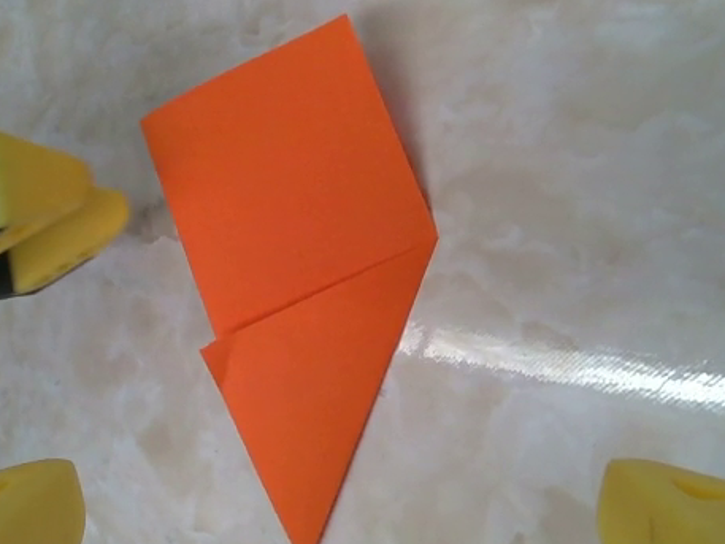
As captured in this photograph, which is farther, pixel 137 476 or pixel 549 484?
pixel 137 476

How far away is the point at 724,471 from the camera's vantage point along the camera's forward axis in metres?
0.16

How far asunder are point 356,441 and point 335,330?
41mm

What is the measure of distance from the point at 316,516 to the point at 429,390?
6.7 centimetres

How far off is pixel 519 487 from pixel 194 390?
0.16 metres

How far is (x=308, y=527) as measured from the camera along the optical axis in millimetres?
235

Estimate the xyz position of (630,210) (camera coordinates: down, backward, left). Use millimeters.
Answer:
(-18, -186, -79)

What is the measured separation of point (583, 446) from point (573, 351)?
2.7cm

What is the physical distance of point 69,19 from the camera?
0.43 metres

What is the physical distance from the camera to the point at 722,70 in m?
0.18

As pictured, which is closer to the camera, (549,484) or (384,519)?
(549,484)

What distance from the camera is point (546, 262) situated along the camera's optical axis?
0.652ft

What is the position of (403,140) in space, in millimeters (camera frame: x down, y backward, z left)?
(-51, -239, -16)

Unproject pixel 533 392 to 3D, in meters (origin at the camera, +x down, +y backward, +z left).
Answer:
(0.037, -0.195, -0.053)

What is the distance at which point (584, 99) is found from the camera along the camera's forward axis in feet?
0.65

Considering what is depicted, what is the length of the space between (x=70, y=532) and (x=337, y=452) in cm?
14.9

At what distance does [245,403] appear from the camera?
23.9cm

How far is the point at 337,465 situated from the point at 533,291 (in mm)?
97

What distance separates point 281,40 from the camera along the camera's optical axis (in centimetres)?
29.1

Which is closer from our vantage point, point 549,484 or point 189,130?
point 549,484

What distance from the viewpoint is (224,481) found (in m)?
0.27

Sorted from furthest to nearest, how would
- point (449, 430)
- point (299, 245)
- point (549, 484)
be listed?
point (299, 245) → point (449, 430) → point (549, 484)

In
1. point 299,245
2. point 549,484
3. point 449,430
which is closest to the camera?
point 549,484
